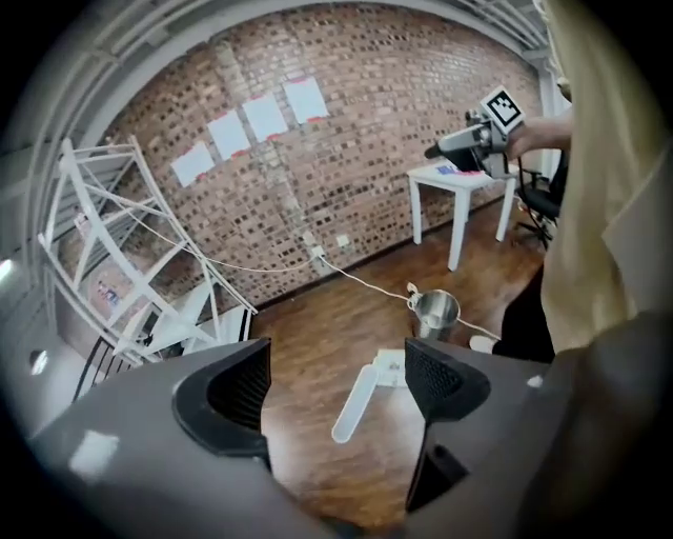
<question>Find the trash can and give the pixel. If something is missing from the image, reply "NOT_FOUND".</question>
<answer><433, 315></answer>
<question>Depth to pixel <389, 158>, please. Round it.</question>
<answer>The camera is 44 in from pixel <389, 158>.</answer>
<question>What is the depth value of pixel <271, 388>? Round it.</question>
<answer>About 37 in.</answer>
